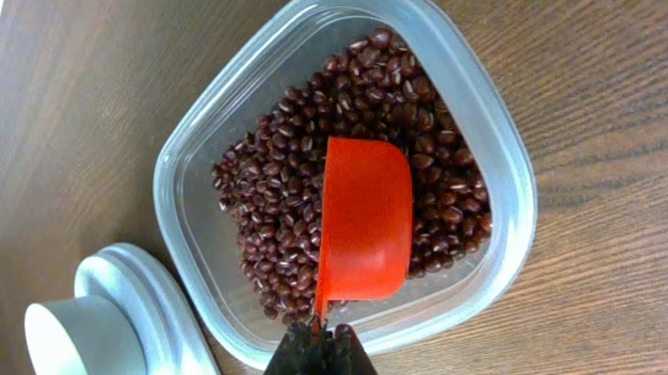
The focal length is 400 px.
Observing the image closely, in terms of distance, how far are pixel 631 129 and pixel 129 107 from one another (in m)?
0.34

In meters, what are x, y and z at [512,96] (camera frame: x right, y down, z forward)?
(0.073, -0.037, 0.166)

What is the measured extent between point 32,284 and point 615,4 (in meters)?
0.71

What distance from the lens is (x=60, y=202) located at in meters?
0.45

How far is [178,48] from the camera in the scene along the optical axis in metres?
0.28

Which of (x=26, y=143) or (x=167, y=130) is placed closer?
(x=167, y=130)

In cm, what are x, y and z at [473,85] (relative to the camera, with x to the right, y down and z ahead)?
(3.6, -2.6, 10.3)

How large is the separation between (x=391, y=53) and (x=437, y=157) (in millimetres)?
40

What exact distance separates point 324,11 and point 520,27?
0.278 feet

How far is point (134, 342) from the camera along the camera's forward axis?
1.020 ft

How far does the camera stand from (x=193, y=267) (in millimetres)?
197

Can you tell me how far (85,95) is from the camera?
367 mm

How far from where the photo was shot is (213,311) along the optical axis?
19.1 centimetres

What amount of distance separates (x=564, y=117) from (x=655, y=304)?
0.08 metres

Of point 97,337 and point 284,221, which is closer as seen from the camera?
point 284,221

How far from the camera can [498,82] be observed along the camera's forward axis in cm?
16.8

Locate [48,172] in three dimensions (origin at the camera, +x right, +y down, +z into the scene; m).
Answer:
(-0.328, -0.017, 0.450)

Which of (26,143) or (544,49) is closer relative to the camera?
(544,49)

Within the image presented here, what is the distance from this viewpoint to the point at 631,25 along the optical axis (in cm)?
14.1

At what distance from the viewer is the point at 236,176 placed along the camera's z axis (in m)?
0.20

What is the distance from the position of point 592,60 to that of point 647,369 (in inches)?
4.83

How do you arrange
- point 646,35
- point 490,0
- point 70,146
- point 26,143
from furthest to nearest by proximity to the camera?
point 26,143 > point 70,146 > point 490,0 > point 646,35

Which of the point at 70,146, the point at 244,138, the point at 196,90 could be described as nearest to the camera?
the point at 244,138
